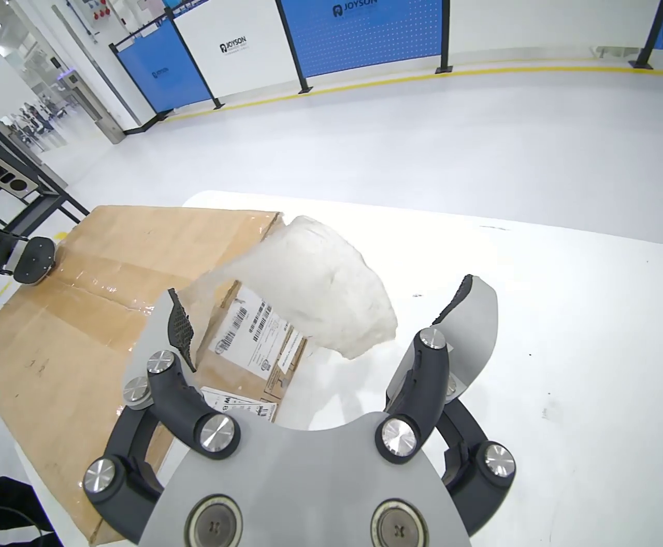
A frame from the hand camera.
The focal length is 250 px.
Could you estimate how far the box at (103, 290) is from the camera?
1: 38 cm
2: 23 cm
3: 61 cm
4: 14 cm
Answer: 2
Could you estimate how far the surface at (293, 56) is from the camera?
1: 1004 cm
2: 255 cm
3: 1995 cm
4: 506 cm
Answer: 2
Could you estimate how far the surface at (215, 114) is from the camera?
1: 2223 cm
2: 1170 cm
3: 615 cm
4: 324 cm
Answer: 4
Could you estimate how far the surface at (146, 154) is from the camera?
1: 188 cm
2: 306 cm
Answer: 2
